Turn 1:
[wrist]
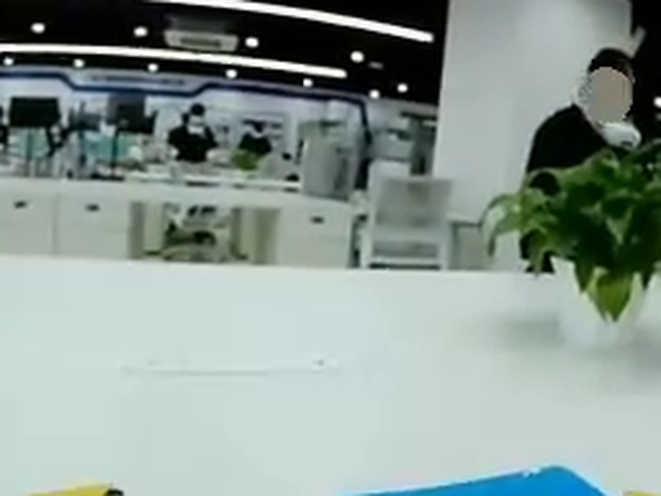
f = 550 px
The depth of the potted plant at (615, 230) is 0.65 m.
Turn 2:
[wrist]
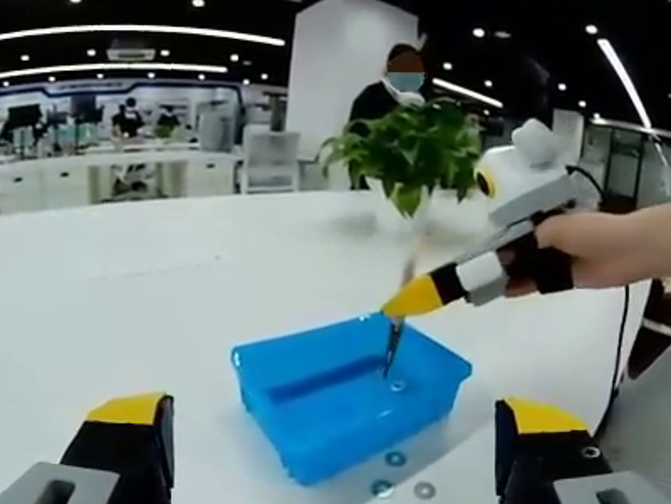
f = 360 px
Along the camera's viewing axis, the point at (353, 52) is 2.84 m out.
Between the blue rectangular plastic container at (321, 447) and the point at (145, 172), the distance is 4.46 m.
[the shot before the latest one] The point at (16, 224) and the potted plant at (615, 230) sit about 2.61 m from each other.
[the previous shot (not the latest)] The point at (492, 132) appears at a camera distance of 3.12 m.
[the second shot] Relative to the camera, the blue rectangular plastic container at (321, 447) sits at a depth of 0.20 m.
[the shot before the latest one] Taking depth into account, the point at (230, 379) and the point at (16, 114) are 5.40 m apart.
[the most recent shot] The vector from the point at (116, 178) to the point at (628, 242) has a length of 4.53 m.
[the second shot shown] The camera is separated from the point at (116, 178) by 3.61 m.
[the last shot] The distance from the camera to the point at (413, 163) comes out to 0.73 m.
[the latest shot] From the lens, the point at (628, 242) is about 0.19 m away.
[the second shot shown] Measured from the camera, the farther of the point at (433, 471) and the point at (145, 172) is the point at (145, 172).
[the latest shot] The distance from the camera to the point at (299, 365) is 0.31 m.
